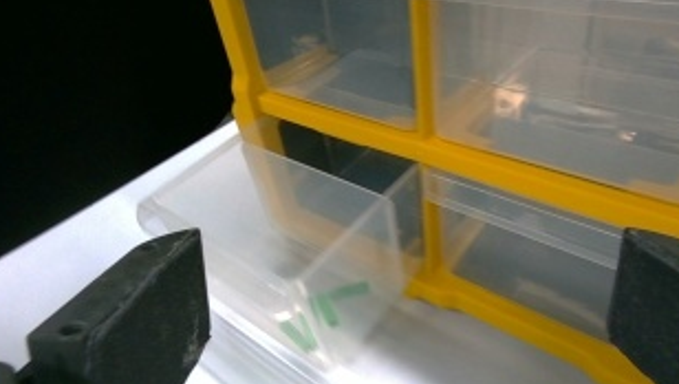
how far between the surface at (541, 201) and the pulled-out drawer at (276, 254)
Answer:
198 mm.
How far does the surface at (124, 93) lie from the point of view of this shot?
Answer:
793 mm.
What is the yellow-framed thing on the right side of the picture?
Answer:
a cabinet with clear drawers
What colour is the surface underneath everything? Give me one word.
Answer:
white
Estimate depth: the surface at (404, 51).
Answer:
218 mm.
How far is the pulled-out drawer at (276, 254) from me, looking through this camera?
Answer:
343 mm.
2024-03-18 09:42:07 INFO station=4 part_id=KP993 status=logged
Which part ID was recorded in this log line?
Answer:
KP993
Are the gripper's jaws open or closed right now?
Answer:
open
